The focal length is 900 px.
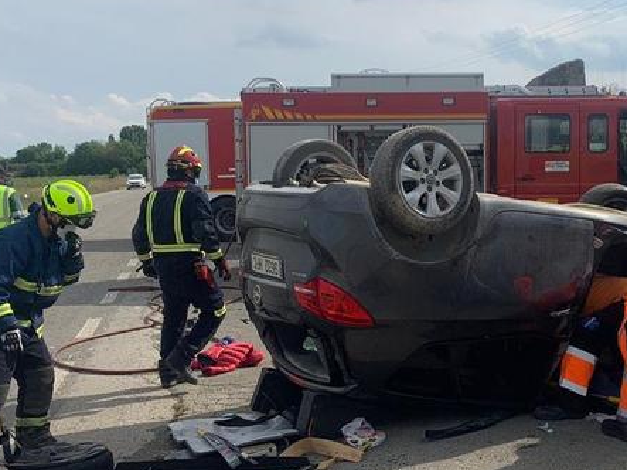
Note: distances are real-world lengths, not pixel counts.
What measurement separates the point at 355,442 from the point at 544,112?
10630 mm

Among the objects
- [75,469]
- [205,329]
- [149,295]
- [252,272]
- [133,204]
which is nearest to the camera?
[75,469]

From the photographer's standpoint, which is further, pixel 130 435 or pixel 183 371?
pixel 183 371

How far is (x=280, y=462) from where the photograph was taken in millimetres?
4922

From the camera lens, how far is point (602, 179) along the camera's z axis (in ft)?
47.3

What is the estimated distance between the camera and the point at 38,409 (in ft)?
18.1

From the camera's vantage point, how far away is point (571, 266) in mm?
5249

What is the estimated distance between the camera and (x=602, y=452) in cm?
485

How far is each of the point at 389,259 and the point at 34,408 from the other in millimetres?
2301

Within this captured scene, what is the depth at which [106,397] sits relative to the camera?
7.15 meters

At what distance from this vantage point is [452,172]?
5129mm

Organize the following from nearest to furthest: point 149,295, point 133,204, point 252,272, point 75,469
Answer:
point 75,469 < point 252,272 < point 149,295 < point 133,204

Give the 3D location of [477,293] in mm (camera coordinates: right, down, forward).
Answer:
(935, 336, 5064)

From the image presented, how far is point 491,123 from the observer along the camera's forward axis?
15076 millimetres

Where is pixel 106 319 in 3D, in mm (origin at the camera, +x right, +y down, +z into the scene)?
(-2397, 986, 10939)

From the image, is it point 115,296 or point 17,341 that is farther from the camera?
point 115,296

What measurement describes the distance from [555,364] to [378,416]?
1.16m

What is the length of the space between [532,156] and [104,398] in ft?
31.5

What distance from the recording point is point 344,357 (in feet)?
16.9

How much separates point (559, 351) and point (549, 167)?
31.6 ft

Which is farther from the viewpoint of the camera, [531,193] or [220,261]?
[531,193]

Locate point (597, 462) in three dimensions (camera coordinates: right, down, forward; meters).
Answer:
(1.53, 1.22, 4.71)

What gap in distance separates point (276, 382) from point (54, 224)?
168cm
